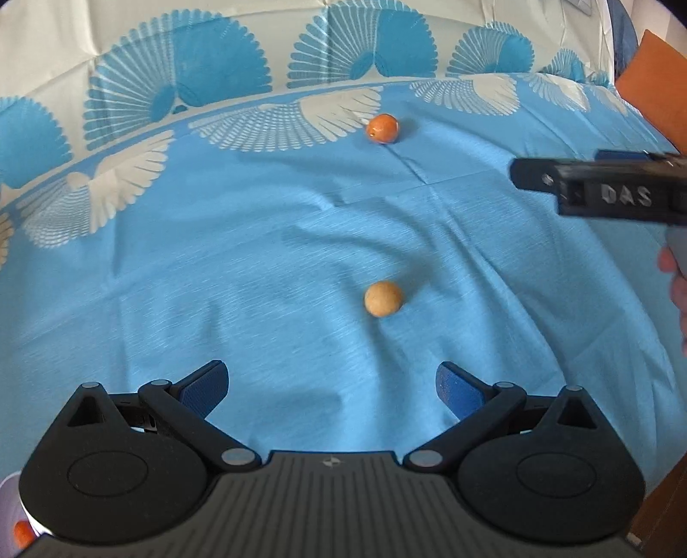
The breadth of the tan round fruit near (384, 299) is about 2.9cm.
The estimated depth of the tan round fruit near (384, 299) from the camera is 22.0cm.
